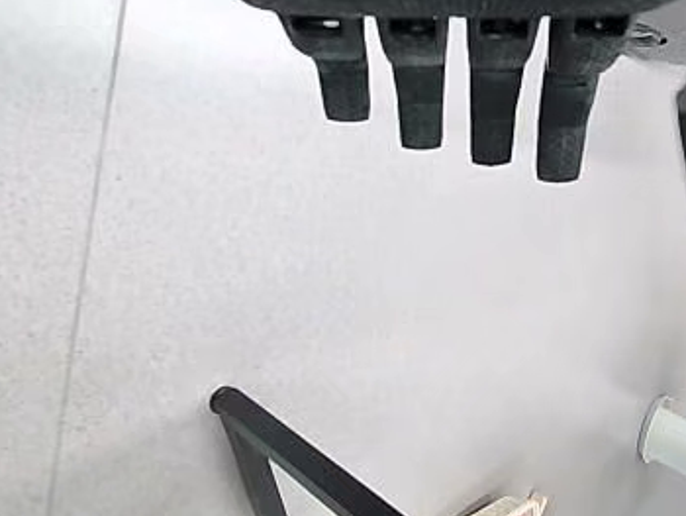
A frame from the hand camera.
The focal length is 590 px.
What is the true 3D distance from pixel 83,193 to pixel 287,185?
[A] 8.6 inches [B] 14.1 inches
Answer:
[A]
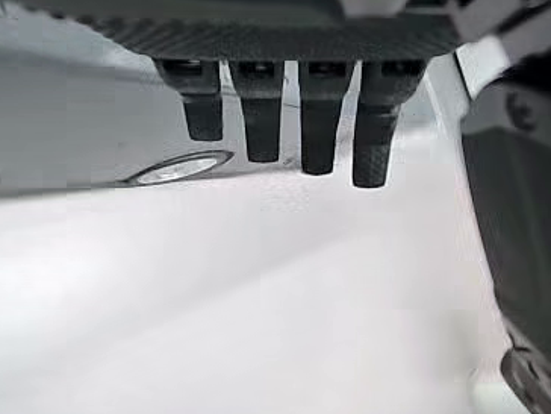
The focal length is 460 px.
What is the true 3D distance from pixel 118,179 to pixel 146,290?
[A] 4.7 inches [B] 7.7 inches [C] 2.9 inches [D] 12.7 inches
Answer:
[B]
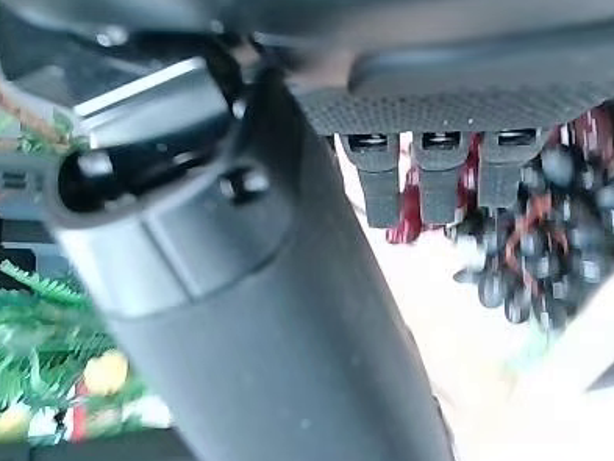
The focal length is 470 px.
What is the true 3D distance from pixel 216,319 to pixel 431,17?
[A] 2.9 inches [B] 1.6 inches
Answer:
[B]
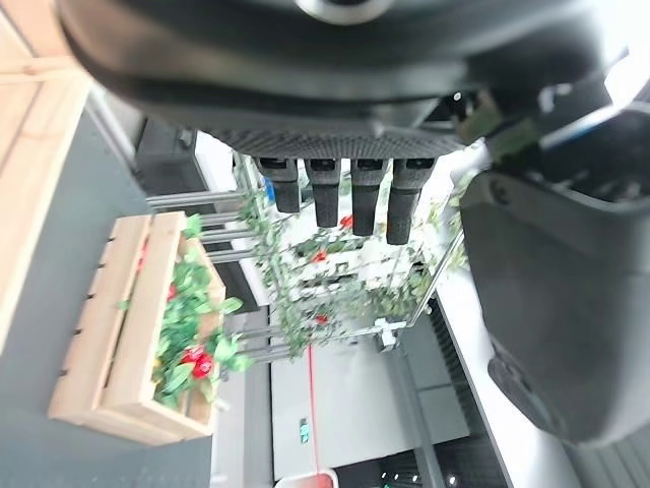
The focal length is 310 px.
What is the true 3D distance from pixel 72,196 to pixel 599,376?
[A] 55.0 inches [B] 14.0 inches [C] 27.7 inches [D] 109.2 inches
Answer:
[C]
